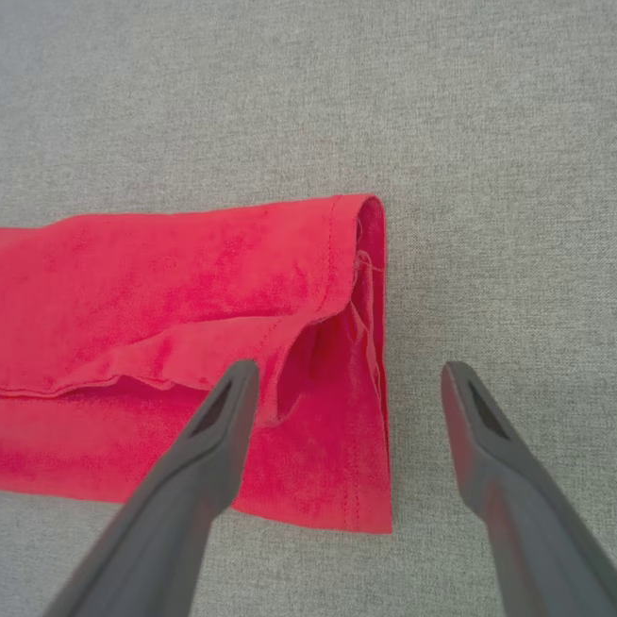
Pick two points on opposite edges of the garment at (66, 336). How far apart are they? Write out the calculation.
Physical size ≈ 12.7 cm
Endpoints: (66, 220), (66, 495)
Apparent size = 495 - 220 = 275 px
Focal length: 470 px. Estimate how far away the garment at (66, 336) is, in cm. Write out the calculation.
Depth = focal length × physical size / apparent size = 470 × 12.7 / 275 = 21.7 cm
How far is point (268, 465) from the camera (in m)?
0.185
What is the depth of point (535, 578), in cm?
6.2
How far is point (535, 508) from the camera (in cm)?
7.0
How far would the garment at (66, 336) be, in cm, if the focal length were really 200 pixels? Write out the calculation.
Depth = focal length × physical size / apparent size = 200 × 12.7 / 275 = 9.2 cm
